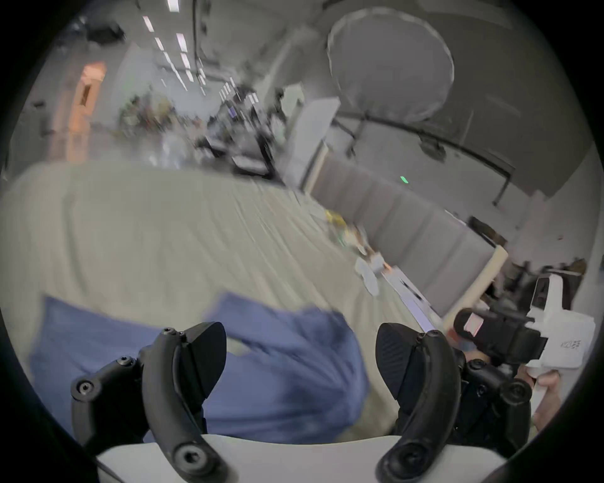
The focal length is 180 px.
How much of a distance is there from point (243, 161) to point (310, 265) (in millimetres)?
2484

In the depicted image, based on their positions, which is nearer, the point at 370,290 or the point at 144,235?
the point at 144,235

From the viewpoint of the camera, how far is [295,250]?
0.55 metres

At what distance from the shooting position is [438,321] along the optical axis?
0.51 m

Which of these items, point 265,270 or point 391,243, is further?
point 391,243

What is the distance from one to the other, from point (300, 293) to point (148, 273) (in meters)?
0.32

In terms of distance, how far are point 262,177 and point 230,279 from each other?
2499 millimetres

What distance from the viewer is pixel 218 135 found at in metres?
3.22

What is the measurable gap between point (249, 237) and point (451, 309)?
31.84 inches

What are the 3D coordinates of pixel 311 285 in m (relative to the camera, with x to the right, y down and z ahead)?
(0.024, 0.108, 0.443)

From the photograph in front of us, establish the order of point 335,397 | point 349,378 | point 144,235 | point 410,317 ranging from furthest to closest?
1. point 410,317
2. point 144,235
3. point 349,378
4. point 335,397

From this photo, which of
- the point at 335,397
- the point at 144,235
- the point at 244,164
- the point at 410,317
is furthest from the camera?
the point at 244,164

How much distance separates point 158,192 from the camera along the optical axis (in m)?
0.47

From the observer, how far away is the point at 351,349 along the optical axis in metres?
0.28

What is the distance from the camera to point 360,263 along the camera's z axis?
593 millimetres

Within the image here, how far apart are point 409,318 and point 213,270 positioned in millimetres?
577

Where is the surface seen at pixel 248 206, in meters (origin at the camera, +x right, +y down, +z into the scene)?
(-0.212, -0.140, 0.677)

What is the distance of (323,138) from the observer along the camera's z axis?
248.7 cm

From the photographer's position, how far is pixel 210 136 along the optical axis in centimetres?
301.2

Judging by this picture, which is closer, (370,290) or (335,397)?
(335,397)

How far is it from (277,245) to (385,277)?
0.44 meters

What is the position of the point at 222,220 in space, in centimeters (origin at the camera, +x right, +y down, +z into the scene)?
(-24.5, -6.6, 51.1)

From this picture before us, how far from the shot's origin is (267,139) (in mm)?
2353
